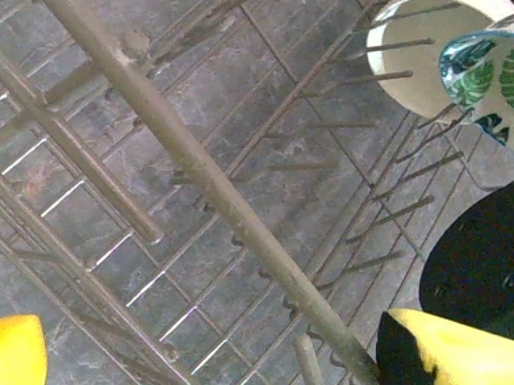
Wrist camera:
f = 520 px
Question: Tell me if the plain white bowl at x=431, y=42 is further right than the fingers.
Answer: Yes

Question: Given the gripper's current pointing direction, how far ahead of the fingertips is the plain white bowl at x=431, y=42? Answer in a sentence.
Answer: The forward distance from the fingertips along the approach axis to the plain white bowl at x=431, y=42 is 0.316 meters.

